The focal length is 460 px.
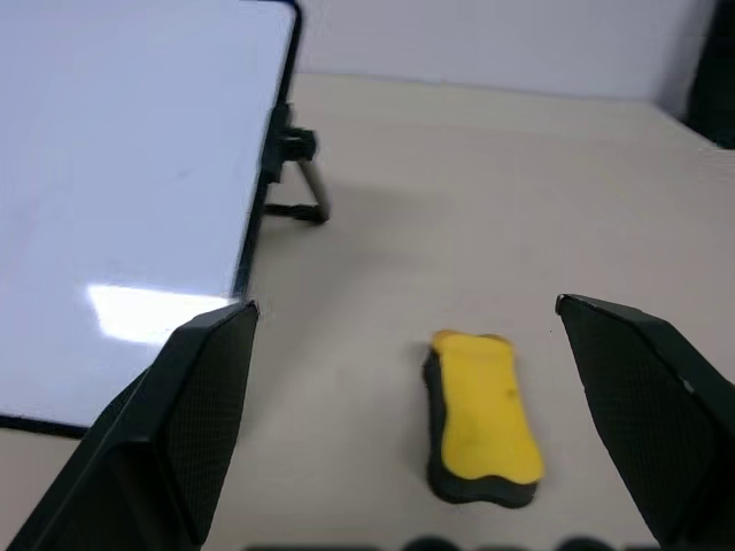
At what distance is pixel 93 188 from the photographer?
195 mm

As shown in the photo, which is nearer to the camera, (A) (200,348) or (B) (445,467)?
(A) (200,348)

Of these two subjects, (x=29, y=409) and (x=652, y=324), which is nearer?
(x=652, y=324)

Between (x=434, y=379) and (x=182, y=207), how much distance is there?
139 mm

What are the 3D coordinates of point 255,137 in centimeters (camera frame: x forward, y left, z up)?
(20.4, 4.8, 6.2)

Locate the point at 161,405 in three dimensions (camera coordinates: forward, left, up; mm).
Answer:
(61, 27, -18)

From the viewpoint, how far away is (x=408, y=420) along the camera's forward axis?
0.222 metres

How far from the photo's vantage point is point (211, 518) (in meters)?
0.076

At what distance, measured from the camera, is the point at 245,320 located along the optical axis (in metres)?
0.097

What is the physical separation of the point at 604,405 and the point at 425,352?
0.170m

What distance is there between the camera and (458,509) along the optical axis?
0.191 metres

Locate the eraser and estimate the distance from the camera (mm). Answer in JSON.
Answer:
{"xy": [484, 419], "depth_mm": 200}

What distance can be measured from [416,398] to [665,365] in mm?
172

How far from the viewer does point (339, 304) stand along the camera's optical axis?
274 millimetres

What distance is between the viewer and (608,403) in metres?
0.083

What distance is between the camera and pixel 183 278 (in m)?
0.185

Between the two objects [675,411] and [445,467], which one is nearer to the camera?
[675,411]

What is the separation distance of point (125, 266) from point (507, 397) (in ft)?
0.579
